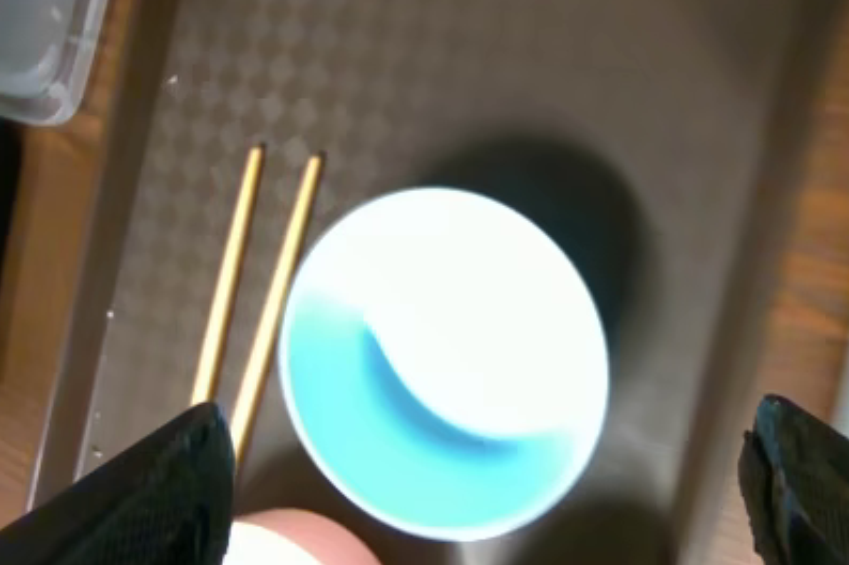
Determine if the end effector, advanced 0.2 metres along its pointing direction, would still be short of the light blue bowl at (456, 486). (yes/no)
No.
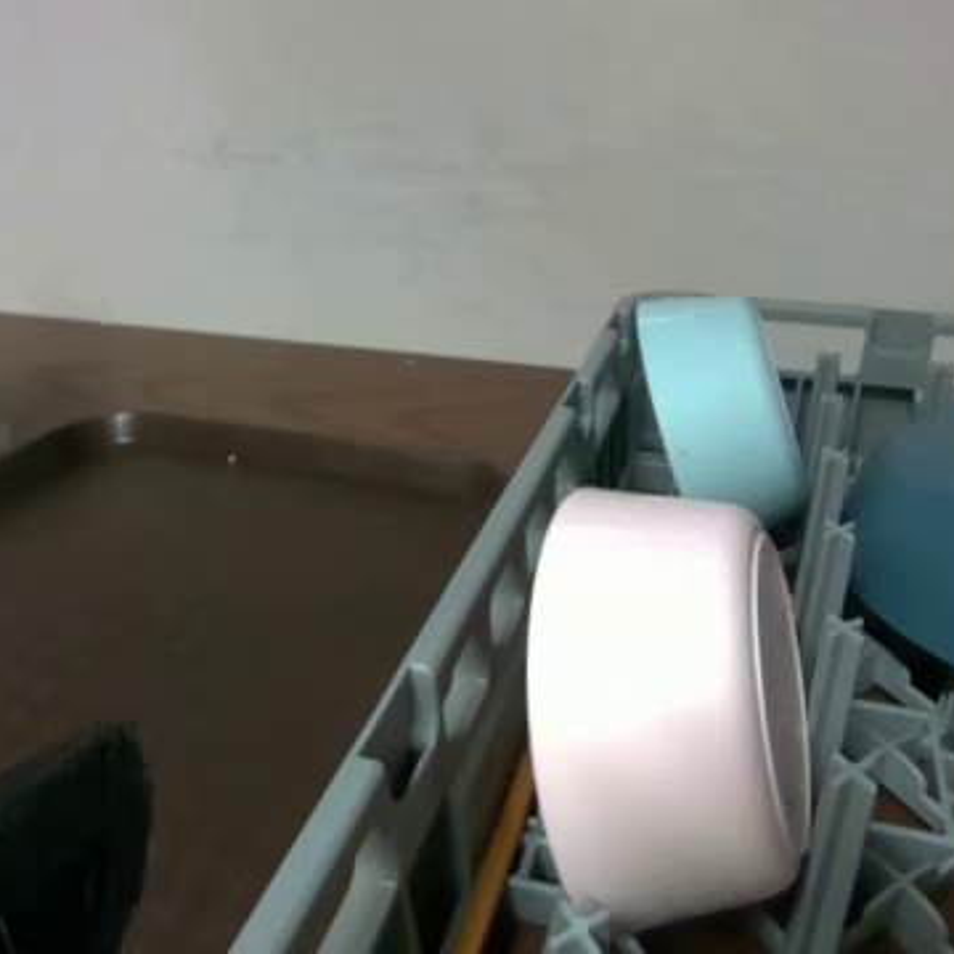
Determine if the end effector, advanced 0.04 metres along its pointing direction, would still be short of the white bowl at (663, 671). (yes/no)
Yes.
